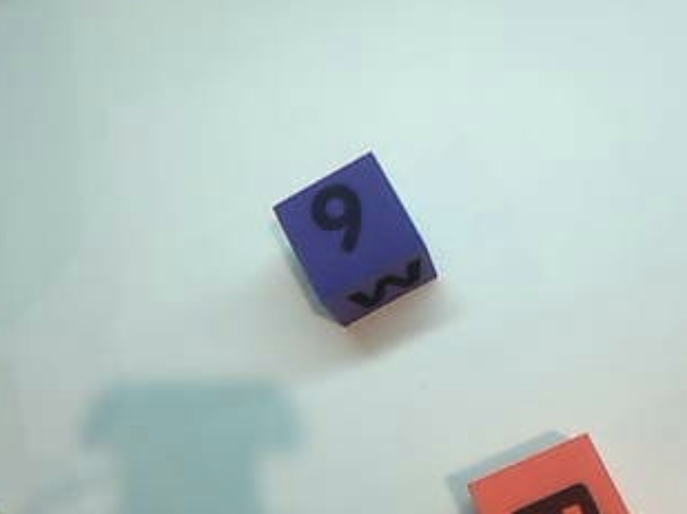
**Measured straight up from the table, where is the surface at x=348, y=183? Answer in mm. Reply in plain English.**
Its height is 50 millimeters.

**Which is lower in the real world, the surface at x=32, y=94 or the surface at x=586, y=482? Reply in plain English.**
It's the surface at x=32, y=94.

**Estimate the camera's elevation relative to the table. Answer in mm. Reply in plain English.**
It's 448 millimeters up.

